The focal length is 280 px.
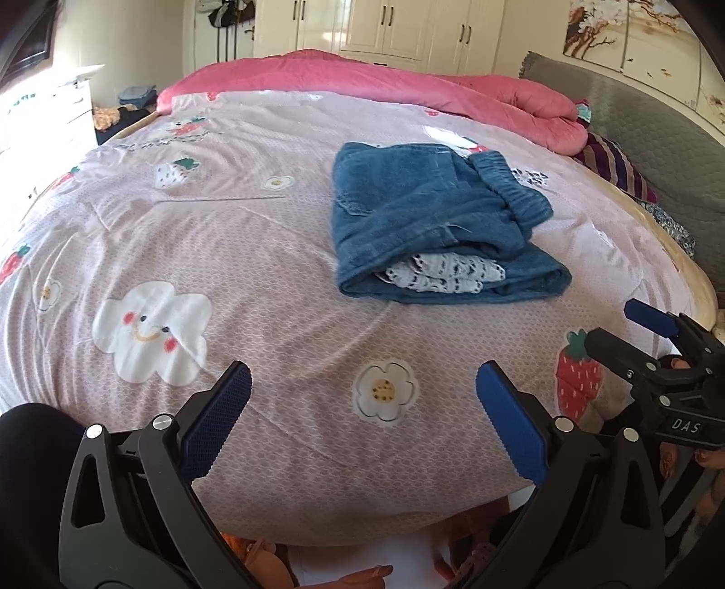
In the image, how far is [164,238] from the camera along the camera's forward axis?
0.622 feet

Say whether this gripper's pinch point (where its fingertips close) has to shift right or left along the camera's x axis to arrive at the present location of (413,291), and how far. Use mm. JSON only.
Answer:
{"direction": "right", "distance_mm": 32}

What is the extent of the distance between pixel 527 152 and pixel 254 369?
69.2cm

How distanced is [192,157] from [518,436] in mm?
432

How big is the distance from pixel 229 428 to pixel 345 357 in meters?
0.073

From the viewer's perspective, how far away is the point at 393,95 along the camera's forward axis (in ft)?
2.019

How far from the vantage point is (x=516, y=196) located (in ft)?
0.582

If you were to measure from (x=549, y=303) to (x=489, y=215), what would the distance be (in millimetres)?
94

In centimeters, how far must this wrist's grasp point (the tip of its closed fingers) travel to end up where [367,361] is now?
1.5

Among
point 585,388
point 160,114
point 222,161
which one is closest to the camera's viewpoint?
point 585,388

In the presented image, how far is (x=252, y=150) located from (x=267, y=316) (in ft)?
0.924

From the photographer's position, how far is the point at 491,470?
124 millimetres

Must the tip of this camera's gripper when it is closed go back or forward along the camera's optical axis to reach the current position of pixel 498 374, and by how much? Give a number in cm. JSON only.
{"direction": "back", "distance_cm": 3.7}

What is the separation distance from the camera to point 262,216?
0.221 meters

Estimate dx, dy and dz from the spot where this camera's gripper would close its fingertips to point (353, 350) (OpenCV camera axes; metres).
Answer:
(-0.005, -0.002, 0.017)

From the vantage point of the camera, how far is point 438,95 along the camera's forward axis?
62.2 cm

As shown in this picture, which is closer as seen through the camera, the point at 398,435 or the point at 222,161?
the point at 398,435

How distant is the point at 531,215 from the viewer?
17.2cm

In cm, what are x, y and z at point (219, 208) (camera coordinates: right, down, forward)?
(-13.3, -7.5, 22.8)

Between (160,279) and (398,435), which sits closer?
(398,435)

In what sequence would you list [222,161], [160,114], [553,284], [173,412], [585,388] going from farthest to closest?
[160,114]
[222,161]
[553,284]
[585,388]
[173,412]

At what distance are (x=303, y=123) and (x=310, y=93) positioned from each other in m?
0.260

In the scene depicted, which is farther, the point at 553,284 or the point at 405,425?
the point at 553,284

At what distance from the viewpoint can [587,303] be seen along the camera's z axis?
19.1 cm

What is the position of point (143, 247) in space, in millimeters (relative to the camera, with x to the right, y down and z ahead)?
(-180, -34, 176)

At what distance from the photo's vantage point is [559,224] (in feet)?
0.930

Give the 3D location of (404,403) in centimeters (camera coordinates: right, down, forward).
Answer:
(2.2, 5.9, 13.6)
